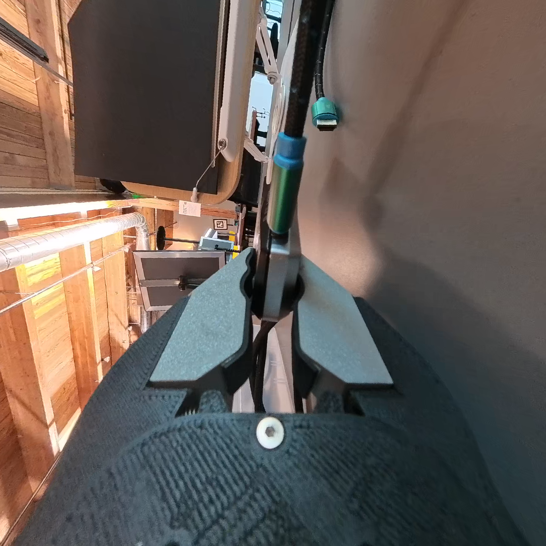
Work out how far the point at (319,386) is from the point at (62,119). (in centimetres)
Looks like 474.6 centimetres.

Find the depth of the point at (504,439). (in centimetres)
5.9 centimetres from the camera.

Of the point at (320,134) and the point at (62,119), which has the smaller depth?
The point at (320,134), it seems.

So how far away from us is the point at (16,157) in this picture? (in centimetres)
About 280.6 centimetres from the camera.

